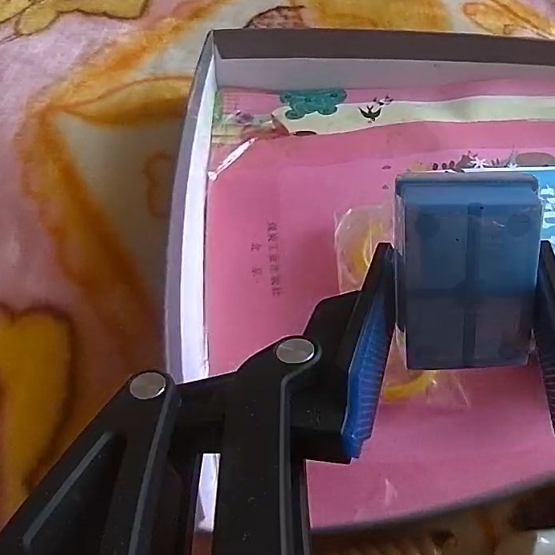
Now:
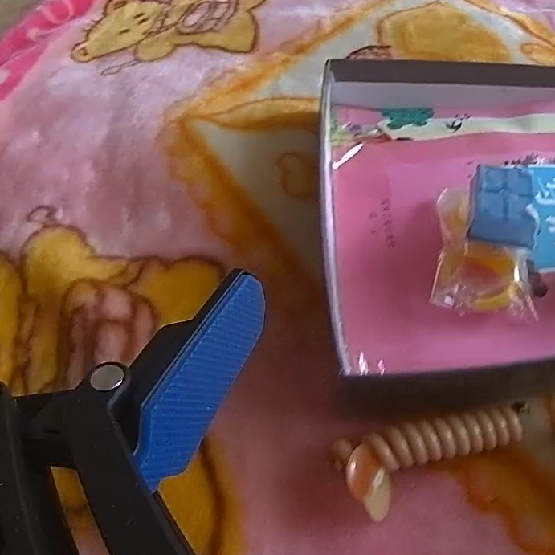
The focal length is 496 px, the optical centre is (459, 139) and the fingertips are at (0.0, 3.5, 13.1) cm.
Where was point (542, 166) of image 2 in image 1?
[482, 170]
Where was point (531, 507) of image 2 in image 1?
out of view
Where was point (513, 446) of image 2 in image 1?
out of view
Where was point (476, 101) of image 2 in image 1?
[402, 80]
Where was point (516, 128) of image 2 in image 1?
[449, 115]
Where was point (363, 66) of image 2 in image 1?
[259, 37]
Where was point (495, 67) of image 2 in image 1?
[430, 36]
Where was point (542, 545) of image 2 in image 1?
out of view
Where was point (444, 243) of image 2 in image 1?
[342, 289]
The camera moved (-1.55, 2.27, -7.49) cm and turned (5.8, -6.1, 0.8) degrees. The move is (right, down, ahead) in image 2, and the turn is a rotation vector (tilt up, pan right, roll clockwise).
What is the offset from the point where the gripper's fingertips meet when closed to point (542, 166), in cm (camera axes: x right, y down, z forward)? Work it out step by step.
Same point in image 1: (482, 170)
Lens distortion: small
Corrected for the turn = (482, 170) rotated by (-5.8, 6.1, -0.8) degrees = (537, 221)
Parallax in y = 221 - 166 = 55 px
Pixels from centre = 221 - 139 = 82 px
Depth = (focal length · move down - pixels from centre · move ahead) / parallax = (496 · 2.27 - 82 · (-7.49)) / 55 = (1125.92 - (-614.18)) / 55 = 1740.1 / 55 = 31.6 cm
Right of the camera = (x - centre x) · depth / focal length = (542 - 459) · 31.6 / 496 = 5.3 cm
Down from the camera = (y - centre y) · depth / focal length = (166 - 139) · 31.6 / 496 = 1.7 cm
Offset = (right, down, depth) - fingertips = (5.3, 1.7, 31.6) - (0.0, 3.5, 13.1) = (5.3, -1.8, 18.5) cm
Between the fingers? no
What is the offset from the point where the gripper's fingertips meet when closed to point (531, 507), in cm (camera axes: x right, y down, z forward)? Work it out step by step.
Same point in image 1: out of view, so can't triangulate
Depth by eye ≈ 15.2 cm
Right of the camera ≈ 2.8 cm
Down from the camera ≈ 14.3 cm
Offset = (right, down, depth) - fingertips = (2.8, 14.3, 15.2) - (0.0, 3.5, 13.1) = (2.8, 10.8, 2.1) cm
Between the fingers? no
